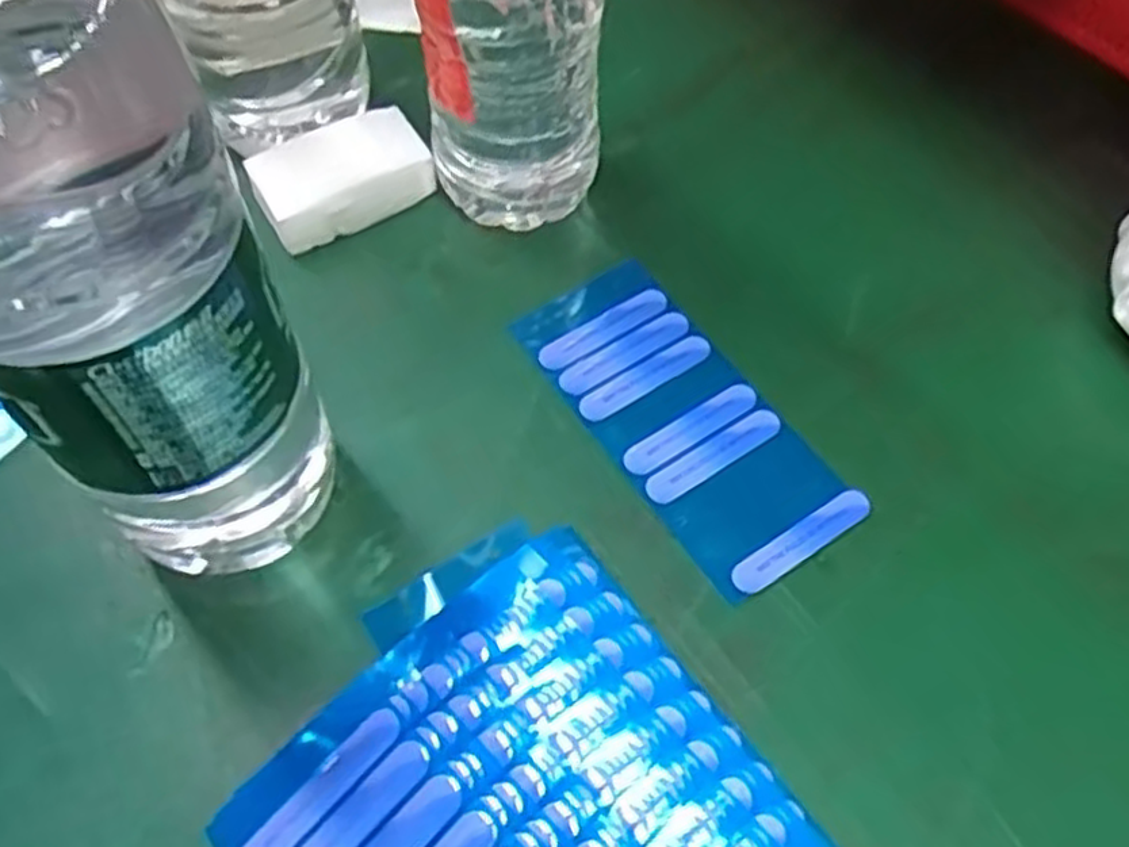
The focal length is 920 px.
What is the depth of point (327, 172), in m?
0.327
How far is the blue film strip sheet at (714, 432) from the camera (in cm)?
30.1
